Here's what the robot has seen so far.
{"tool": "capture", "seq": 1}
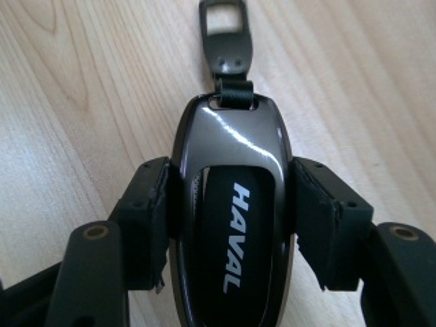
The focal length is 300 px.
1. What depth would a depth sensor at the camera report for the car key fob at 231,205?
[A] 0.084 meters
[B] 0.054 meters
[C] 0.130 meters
[A]
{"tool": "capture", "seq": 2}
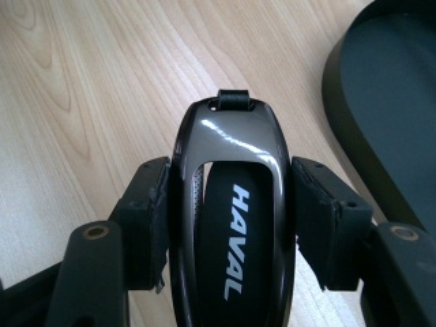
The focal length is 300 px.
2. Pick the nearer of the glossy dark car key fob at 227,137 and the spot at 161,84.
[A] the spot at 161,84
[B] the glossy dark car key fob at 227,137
[B]
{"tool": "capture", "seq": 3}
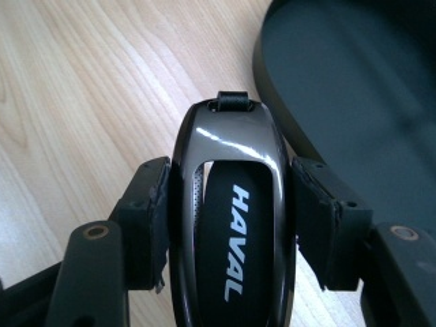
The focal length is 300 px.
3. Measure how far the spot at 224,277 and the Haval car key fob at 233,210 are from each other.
0.019 meters
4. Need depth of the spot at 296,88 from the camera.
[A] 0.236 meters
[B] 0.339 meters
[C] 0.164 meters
[A]
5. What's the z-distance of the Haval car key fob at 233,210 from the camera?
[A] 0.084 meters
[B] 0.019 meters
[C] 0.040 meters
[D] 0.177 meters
[A]
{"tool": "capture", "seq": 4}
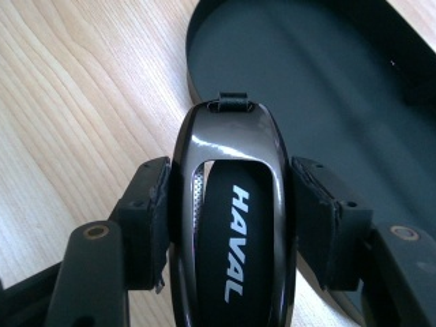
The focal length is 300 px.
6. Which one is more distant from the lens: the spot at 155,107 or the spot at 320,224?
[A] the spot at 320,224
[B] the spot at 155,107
[B]
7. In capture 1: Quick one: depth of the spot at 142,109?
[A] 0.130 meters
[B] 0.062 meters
[A]
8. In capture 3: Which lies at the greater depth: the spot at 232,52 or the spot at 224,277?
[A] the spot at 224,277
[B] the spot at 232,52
[B]
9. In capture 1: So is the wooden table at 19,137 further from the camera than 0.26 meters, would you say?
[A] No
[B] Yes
[A]
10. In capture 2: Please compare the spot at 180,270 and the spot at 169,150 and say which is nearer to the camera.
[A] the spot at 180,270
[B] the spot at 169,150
[A]
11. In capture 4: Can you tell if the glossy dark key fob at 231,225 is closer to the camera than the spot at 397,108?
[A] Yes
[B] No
[A]
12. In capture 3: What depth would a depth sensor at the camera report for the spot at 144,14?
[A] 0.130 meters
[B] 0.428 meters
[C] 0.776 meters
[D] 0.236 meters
[D]
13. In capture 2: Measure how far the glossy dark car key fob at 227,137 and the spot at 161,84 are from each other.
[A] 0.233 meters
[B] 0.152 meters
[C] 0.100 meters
[B]
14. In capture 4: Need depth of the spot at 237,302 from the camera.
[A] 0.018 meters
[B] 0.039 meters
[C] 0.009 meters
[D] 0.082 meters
[D]
